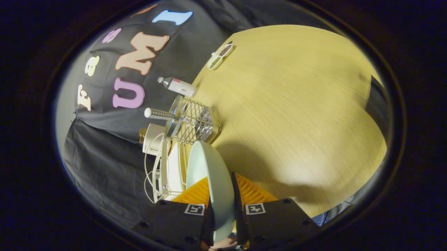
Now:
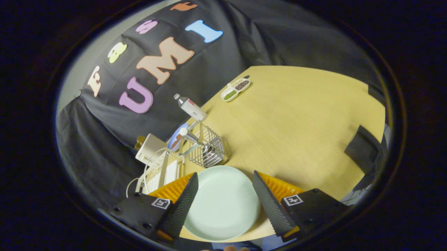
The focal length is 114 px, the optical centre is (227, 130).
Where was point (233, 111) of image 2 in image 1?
[220, 77]
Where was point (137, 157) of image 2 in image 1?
[143, 150]
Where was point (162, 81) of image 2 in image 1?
[146, 71]
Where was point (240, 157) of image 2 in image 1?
[232, 125]
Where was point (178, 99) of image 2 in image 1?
[163, 82]
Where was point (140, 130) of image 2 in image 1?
[142, 123]
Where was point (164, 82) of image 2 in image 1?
[148, 71]
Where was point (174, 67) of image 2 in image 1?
[153, 55]
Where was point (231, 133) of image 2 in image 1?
[220, 100]
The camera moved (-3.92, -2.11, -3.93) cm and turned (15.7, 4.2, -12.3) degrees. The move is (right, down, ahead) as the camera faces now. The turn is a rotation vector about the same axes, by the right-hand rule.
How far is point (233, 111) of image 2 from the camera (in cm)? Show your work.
Same point in image 1: (220, 77)
Lens distortion: too large to triangulate
Estimated depth ≈ 41.3 cm
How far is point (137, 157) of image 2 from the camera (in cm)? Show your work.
Same point in image 1: (143, 150)
Lens distortion: too large to triangulate
Estimated depth ≈ 47.7 cm
